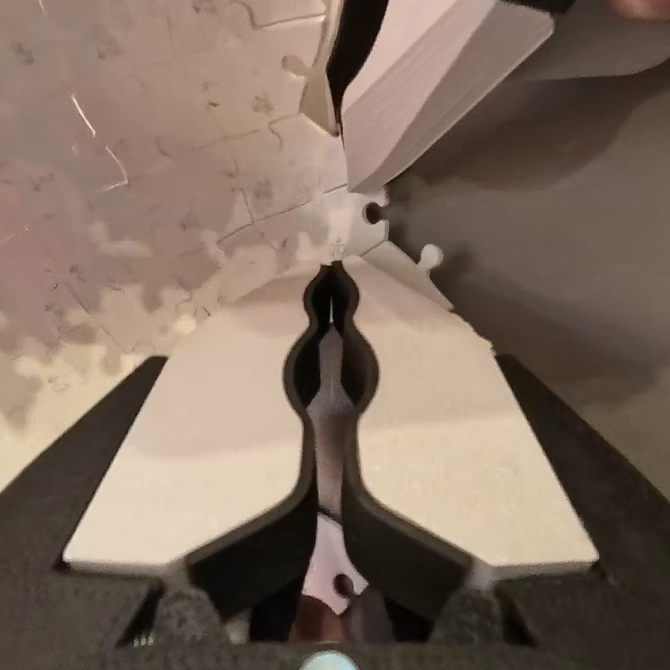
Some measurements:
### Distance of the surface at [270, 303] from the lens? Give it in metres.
Around 0.108 m

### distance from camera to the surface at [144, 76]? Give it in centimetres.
Around 11.1 cm

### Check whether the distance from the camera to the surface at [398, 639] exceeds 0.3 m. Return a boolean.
False

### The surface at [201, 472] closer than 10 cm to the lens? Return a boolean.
True

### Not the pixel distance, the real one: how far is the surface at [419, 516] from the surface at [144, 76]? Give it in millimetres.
Around 100 mm

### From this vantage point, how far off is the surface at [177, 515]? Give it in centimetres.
Around 6.9 cm

